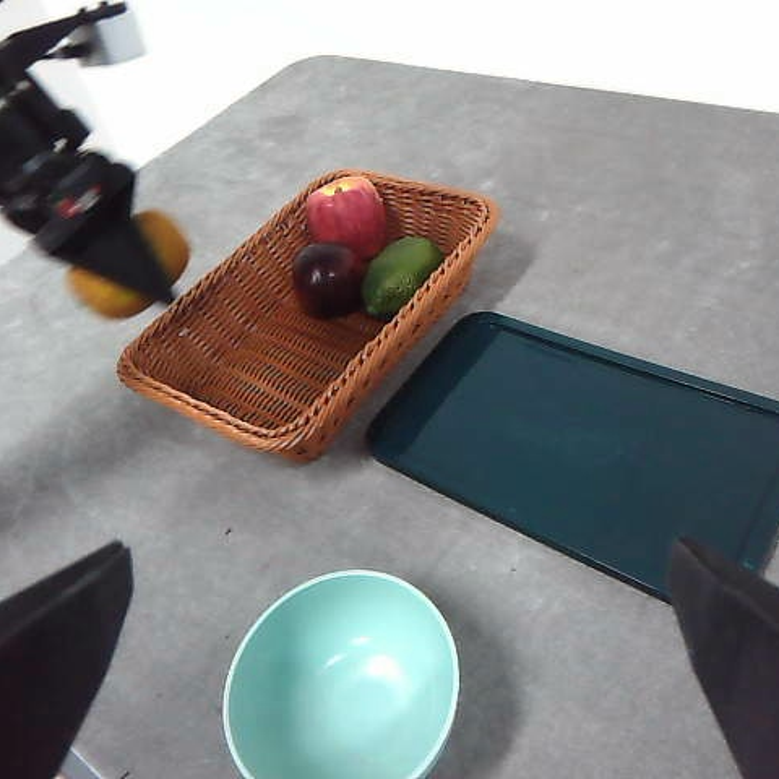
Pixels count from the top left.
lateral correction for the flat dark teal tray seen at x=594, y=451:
Right.
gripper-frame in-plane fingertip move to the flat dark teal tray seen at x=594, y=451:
0.130 metres right and 0.145 metres down.
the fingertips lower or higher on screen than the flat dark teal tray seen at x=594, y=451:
Lower.
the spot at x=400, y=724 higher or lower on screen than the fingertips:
Lower.
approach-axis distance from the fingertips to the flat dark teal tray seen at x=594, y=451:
0.335 metres.
